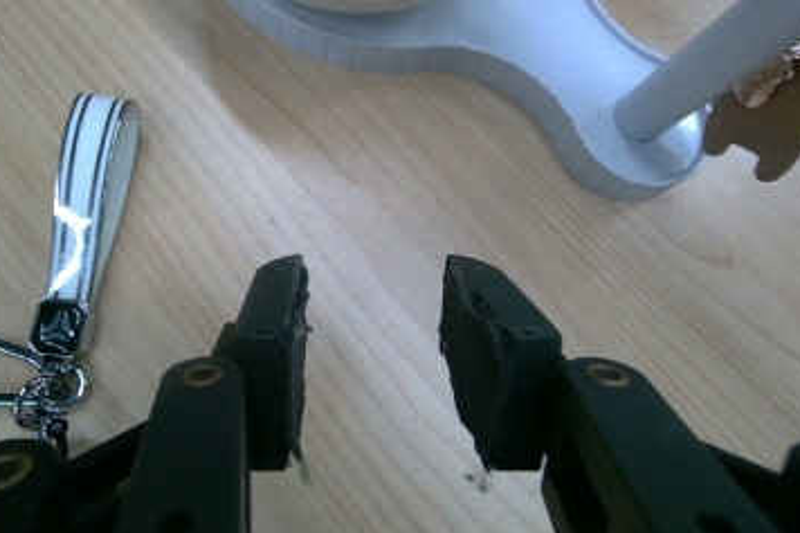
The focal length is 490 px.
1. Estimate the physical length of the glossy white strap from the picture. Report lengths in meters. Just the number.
0.07
